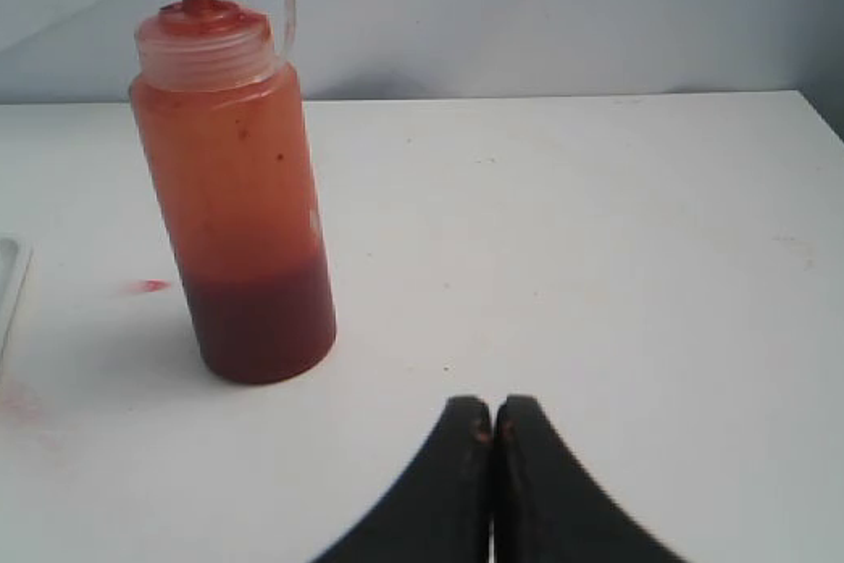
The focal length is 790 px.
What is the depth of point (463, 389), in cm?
39.2
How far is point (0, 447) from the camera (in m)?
0.364
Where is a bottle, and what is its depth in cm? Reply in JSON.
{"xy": [241, 178], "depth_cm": 33.7}
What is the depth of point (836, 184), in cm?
56.7
